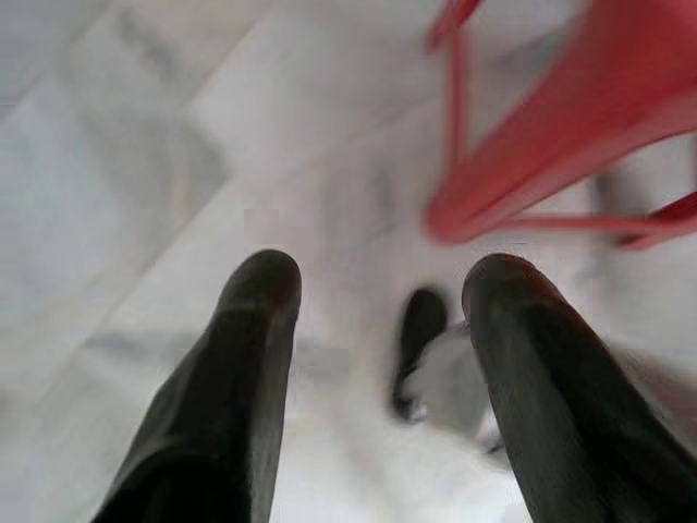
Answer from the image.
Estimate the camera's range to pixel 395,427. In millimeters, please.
Roughly 613mm.
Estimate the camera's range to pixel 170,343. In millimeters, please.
Roughly 641mm.
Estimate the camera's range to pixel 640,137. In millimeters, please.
Roughly 248mm.
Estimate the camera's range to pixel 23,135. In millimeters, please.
Roughly 762mm.
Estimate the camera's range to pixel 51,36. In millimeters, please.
Roughly 788mm.
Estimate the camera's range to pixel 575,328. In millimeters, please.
Roughly 71mm.
